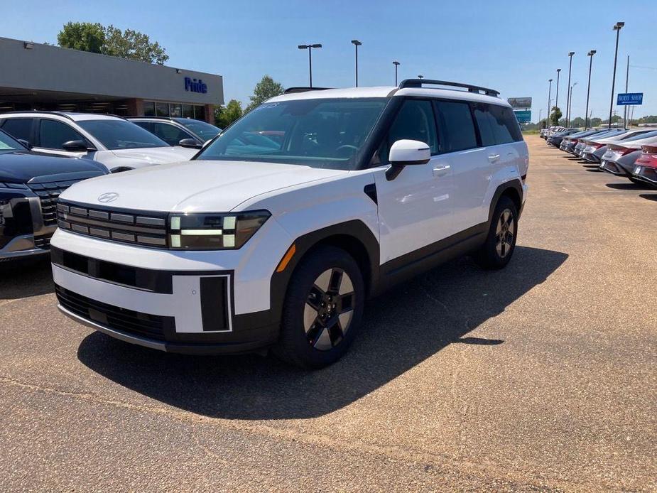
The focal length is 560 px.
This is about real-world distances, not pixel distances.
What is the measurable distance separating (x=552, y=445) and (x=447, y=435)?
1.70 ft

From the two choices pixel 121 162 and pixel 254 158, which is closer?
pixel 254 158

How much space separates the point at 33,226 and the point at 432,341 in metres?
3.83

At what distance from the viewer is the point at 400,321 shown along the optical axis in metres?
4.57

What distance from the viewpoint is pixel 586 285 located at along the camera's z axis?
555 cm

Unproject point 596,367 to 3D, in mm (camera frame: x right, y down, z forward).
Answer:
(1755, 794, 3676)

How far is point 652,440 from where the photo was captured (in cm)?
284

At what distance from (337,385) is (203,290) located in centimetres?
105

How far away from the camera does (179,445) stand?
9.21ft

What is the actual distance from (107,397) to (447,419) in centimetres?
195

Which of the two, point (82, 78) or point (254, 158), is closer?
point (254, 158)

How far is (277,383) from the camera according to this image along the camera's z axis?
349 cm

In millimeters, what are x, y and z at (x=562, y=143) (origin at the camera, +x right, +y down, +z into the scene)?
(13504, -5913, 32312)

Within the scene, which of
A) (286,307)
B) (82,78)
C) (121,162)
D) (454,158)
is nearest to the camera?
(286,307)

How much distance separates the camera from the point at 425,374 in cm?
361

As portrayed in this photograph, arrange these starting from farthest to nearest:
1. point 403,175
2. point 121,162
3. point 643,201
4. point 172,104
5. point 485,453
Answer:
point 172,104, point 643,201, point 121,162, point 403,175, point 485,453

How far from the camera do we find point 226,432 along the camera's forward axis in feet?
9.62

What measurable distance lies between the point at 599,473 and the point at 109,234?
285cm

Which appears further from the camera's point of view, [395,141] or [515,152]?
[515,152]

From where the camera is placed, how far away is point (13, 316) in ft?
15.2

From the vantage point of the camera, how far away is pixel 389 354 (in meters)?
3.91

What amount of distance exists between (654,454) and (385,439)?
130 cm

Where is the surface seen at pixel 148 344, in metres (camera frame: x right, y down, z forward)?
(-1.00, 0.55, 3.13)
